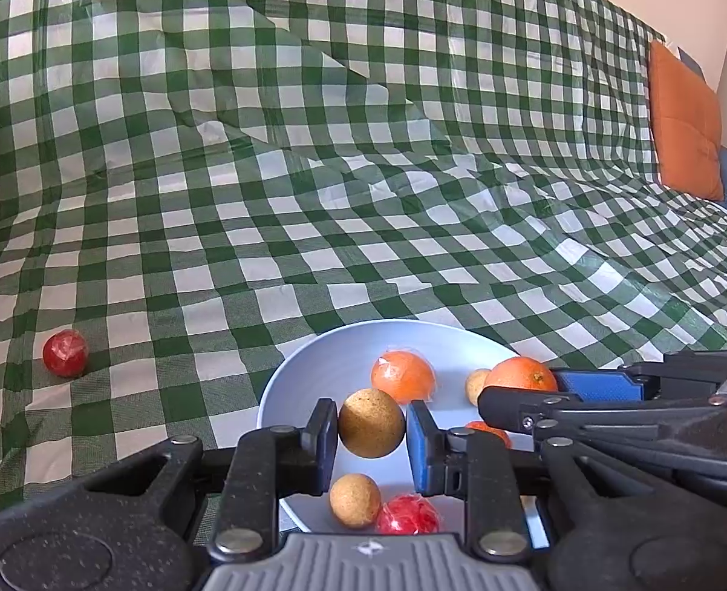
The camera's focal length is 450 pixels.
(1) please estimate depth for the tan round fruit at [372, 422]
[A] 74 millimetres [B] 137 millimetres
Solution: [B]
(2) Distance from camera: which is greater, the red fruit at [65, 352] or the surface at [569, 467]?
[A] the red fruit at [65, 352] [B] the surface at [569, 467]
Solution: [A]
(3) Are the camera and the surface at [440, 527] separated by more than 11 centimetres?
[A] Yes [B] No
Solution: [A]
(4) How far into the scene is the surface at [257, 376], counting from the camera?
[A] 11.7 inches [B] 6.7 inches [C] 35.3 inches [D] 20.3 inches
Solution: [A]
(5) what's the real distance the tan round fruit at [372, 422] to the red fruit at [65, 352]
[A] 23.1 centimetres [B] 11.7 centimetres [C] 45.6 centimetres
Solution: [A]
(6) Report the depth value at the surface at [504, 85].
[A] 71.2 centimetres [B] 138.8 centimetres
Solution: [A]
